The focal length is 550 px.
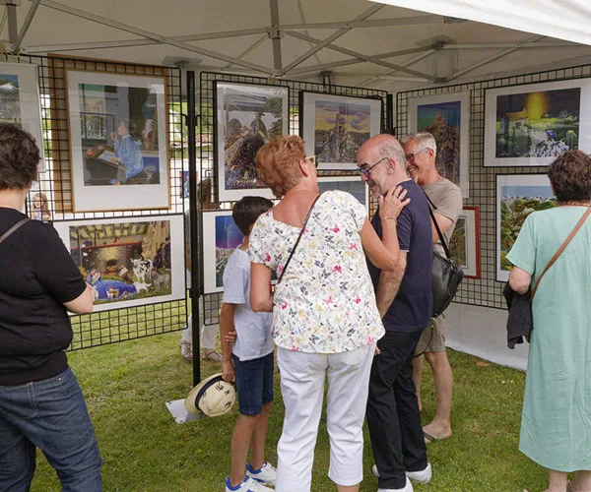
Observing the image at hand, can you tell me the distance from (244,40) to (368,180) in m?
3.10

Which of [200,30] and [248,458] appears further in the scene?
[200,30]

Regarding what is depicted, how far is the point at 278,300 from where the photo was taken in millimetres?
2203

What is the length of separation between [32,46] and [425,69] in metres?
3.55

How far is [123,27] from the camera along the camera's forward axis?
362cm

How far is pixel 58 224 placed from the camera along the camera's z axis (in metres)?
3.25

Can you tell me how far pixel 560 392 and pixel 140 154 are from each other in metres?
2.74

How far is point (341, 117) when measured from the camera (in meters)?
4.35

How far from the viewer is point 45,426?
1.92 m

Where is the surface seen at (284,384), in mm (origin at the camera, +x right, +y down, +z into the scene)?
(-46, 566, 2254)

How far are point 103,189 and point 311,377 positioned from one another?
1.93 m

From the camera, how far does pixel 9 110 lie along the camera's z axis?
120 inches

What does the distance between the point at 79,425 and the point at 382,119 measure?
3495 mm

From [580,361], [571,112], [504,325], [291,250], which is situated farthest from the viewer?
[504,325]

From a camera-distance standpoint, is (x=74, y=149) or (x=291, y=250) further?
(x=74, y=149)

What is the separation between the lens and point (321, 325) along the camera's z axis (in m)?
2.10

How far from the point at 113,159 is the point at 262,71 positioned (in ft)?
4.73

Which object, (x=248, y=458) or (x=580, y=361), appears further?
(x=248, y=458)

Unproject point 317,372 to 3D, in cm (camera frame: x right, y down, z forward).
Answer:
(9, 51, 222)

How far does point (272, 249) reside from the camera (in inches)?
84.9

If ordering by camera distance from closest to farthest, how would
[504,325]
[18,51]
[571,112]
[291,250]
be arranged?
[291,250] → [18,51] → [571,112] → [504,325]

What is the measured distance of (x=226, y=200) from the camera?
12.7ft

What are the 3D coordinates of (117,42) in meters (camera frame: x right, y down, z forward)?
(-1.40, -1.60, 4.34)
